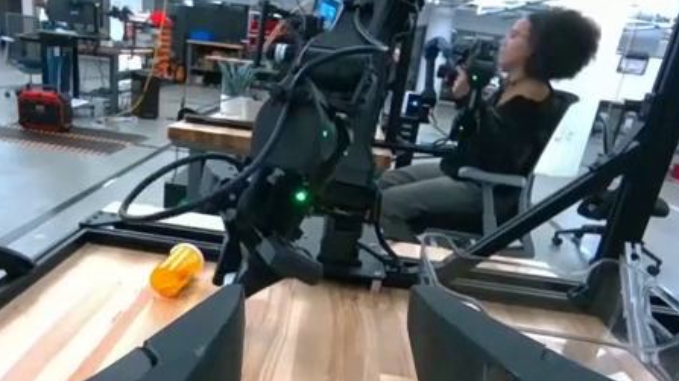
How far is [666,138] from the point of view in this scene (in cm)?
64.0

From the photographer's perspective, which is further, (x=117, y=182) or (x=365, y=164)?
(x=117, y=182)

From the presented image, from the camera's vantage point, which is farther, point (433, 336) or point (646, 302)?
point (646, 302)

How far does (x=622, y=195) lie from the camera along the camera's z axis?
0.67 meters

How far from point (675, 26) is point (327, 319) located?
53.3cm

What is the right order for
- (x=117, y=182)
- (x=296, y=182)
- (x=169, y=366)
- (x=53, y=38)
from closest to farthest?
(x=169, y=366), (x=296, y=182), (x=117, y=182), (x=53, y=38)

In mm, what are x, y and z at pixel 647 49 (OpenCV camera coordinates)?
(2608, -1192, 4528)

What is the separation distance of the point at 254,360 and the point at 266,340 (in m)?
0.04

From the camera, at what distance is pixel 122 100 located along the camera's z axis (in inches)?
207.52

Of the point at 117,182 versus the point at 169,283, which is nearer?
the point at 169,283

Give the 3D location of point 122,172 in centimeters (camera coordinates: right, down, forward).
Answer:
(-174.4, -14.8, 380.5)

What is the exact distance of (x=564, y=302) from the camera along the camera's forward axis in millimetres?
703

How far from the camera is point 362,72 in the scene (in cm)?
50.4

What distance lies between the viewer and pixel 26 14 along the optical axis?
186.81 inches

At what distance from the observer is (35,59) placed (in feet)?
15.50

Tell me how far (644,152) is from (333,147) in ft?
1.39

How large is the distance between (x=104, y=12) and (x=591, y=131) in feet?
15.36

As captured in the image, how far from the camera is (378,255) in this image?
2.328 ft

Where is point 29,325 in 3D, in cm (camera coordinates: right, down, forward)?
(-32.4, 14.1, 47.4)

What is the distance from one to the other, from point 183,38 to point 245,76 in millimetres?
3095

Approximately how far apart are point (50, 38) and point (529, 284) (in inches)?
202.01

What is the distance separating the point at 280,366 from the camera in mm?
482

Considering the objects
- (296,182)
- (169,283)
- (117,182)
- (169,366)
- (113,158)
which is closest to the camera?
(169,366)
